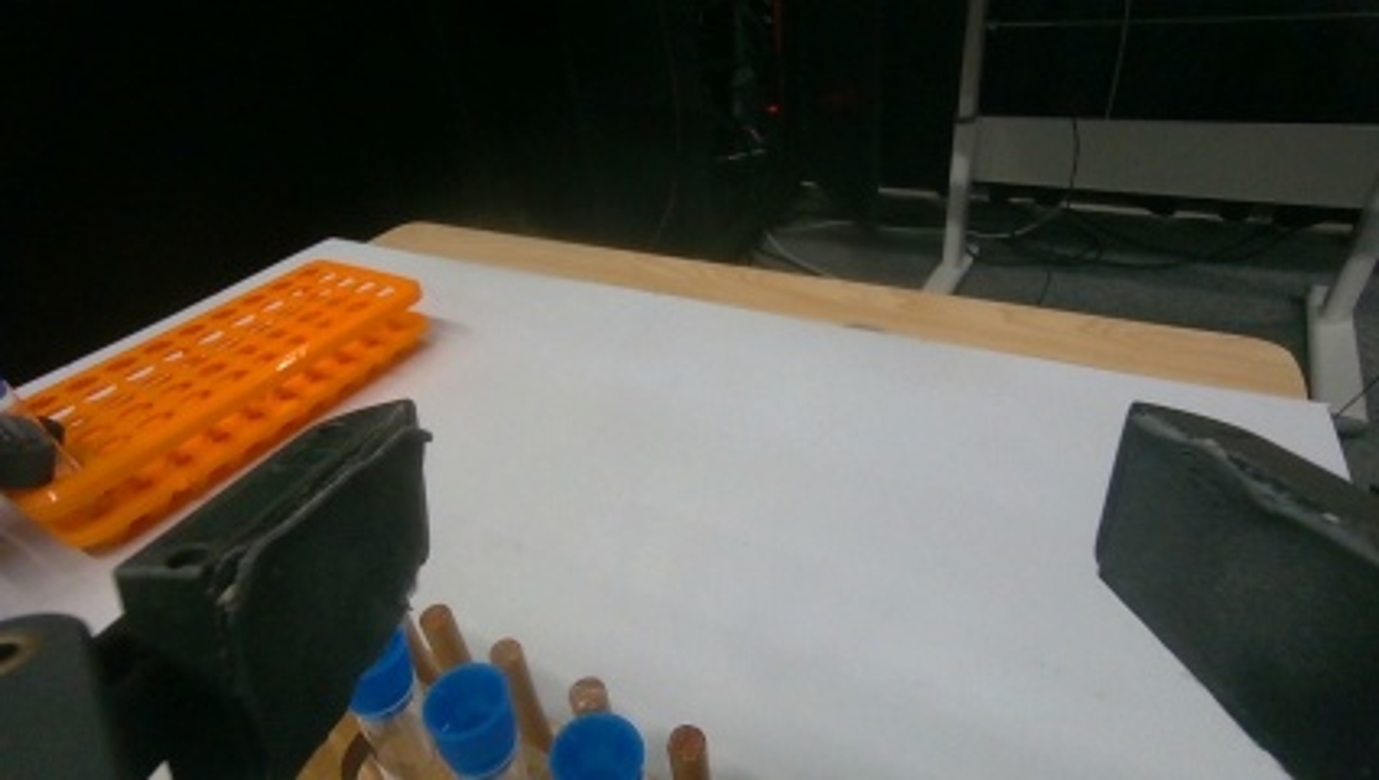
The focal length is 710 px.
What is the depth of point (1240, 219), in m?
1.802
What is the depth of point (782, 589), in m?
0.301
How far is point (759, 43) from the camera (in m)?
1.988
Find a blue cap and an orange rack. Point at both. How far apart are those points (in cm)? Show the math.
Blue cap: at (609, 736), depth ≈ 12.7 cm
Orange rack: at (183, 407), depth ≈ 38.9 cm
Gap in the image plane ≈ 27.1 cm
Depth gap = 38.9 - 12.7 = 26.2 cm
Distance = √(gap in the image plane² + depth gap²) = √(27.1² + 26.2²) = 37.7 cm
